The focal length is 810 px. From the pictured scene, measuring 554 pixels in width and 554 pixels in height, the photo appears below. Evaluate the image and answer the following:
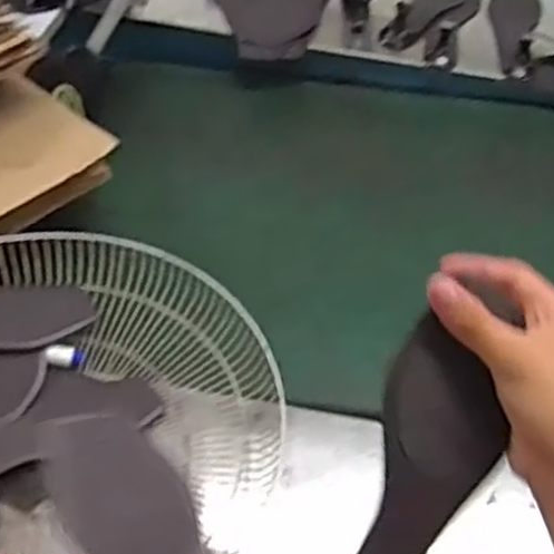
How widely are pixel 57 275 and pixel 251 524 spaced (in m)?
0.326

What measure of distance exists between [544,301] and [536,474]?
97 millimetres

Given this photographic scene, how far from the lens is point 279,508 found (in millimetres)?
718

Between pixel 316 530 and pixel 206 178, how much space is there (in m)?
0.511

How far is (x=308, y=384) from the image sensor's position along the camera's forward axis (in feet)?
2.630

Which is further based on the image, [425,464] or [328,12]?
[328,12]

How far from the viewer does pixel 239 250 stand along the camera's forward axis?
3.172 feet

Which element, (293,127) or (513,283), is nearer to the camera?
(513,283)

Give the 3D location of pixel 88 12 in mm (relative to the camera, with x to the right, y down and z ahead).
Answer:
(-261, -367, 1206)

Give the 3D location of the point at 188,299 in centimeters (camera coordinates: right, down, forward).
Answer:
(-8.6, 2.4, 81.3)

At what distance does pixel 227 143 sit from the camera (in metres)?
1.098

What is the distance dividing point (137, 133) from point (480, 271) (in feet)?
2.372

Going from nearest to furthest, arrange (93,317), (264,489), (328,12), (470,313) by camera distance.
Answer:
(470,313) → (264,489) → (93,317) → (328,12)

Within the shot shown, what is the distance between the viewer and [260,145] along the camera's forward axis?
1.096 meters

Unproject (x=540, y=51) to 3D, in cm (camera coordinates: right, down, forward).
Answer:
(37.1, -31.4, 113.7)

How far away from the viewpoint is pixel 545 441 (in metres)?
0.404

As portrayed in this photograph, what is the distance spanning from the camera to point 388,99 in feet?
3.657

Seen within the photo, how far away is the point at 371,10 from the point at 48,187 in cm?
59.4

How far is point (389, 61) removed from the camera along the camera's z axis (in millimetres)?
1169

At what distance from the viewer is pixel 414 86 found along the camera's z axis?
112.1 cm

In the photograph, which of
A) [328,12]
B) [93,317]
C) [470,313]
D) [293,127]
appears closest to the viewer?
[470,313]

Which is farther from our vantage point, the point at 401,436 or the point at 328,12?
the point at 328,12

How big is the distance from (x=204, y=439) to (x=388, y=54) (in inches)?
26.51
